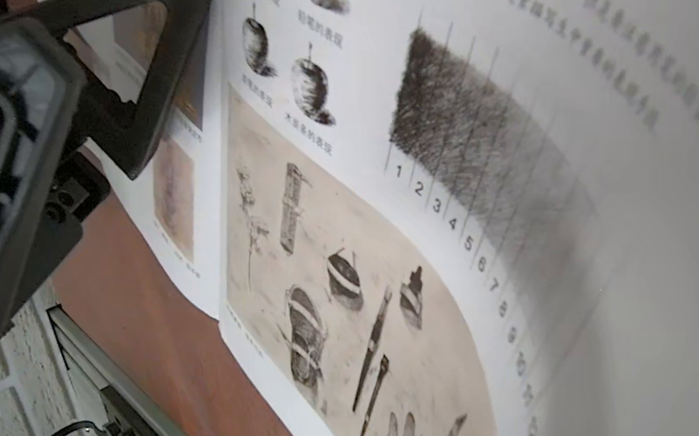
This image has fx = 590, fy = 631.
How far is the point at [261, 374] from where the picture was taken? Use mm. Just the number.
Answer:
244
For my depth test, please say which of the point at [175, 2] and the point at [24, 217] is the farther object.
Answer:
point at [175, 2]
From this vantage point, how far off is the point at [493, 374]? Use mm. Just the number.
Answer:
135
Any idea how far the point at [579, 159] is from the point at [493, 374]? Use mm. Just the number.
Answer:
57
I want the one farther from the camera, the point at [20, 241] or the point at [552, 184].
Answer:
point at [20, 241]
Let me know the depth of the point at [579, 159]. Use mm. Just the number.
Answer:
99
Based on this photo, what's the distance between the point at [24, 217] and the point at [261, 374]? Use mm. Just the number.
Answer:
123
